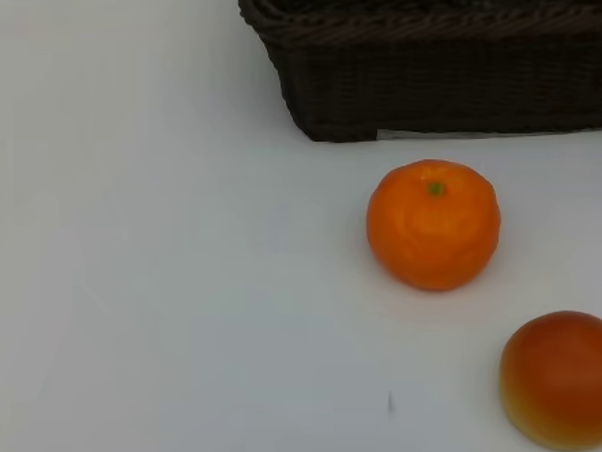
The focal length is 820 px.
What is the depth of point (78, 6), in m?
0.58
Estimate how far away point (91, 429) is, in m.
0.38
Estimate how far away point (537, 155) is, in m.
0.50
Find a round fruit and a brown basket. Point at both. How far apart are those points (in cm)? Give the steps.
Round fruit: at (432, 211), depth ≈ 41.5 cm
Brown basket: at (398, 48), depth ≈ 44.0 cm
Difference in the image plane ≈ 9.0 cm
Depth difference = 44.0 - 41.5 = 2.5 cm
Distance = √(difference in the image plane² + depth difference²) = √(9.0² + 2.5²) = 9.3 cm
